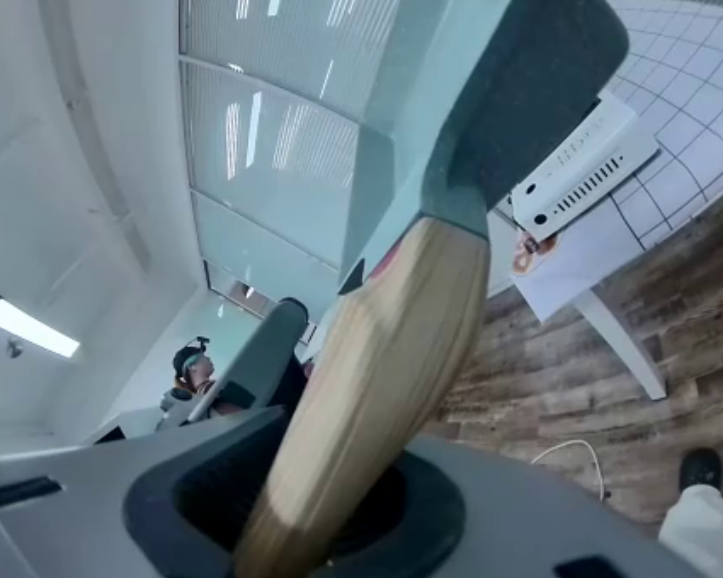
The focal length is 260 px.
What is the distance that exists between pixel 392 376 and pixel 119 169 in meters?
3.164

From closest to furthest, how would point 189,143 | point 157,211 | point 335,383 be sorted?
point 335,383
point 189,143
point 157,211

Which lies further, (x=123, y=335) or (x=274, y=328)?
(x=123, y=335)

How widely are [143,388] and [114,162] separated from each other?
2920mm

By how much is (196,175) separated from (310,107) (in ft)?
3.856

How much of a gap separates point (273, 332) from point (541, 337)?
1.374 m

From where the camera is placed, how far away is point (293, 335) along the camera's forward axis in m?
0.158

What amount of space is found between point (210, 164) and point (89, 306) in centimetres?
270.3

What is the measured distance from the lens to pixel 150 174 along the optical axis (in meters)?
1.706

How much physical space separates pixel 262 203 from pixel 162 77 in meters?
1.084

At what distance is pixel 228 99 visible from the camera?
1.104m

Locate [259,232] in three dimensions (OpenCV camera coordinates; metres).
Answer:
(-0.826, -0.476, 1.961)

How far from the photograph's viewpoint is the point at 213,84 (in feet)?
3.389

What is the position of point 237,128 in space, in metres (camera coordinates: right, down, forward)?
(-0.694, -0.964, 1.248)

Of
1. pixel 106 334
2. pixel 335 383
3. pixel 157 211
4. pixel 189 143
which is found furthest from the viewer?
pixel 106 334

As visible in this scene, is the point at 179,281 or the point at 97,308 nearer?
the point at 97,308

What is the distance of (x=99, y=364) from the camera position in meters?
2.343

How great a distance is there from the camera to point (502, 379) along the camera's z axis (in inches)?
48.40

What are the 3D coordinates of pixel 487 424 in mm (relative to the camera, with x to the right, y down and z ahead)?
(633, 646, 1153)

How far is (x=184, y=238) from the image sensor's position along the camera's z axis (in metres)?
2.412

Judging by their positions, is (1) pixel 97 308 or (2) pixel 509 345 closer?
(2) pixel 509 345

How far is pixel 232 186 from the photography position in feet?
5.372

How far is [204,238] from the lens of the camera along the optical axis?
2316 mm
